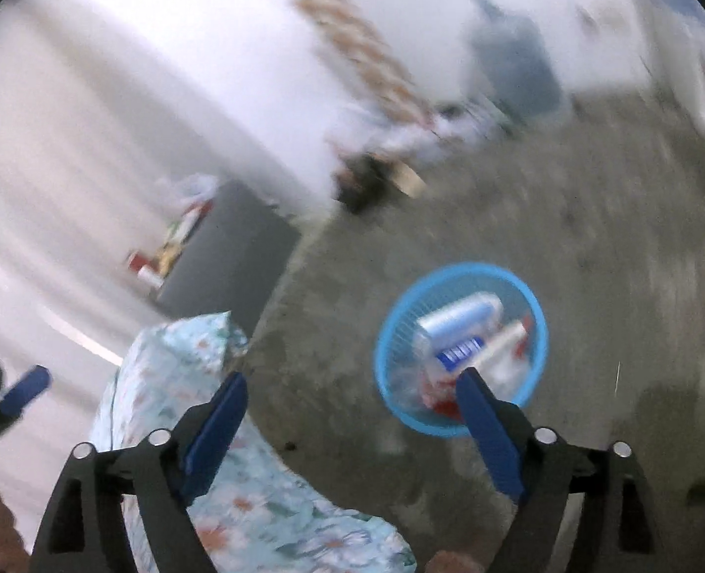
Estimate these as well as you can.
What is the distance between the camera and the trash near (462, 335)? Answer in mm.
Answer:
Roughly 401 mm from the viewpoint.
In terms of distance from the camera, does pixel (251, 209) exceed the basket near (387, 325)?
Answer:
yes
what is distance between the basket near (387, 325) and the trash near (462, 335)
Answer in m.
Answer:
Looks like 0.123 m.
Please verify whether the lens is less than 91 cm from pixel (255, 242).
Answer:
no
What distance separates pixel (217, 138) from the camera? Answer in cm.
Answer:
109.5 cm, roughly.
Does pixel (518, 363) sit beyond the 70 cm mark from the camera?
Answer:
no
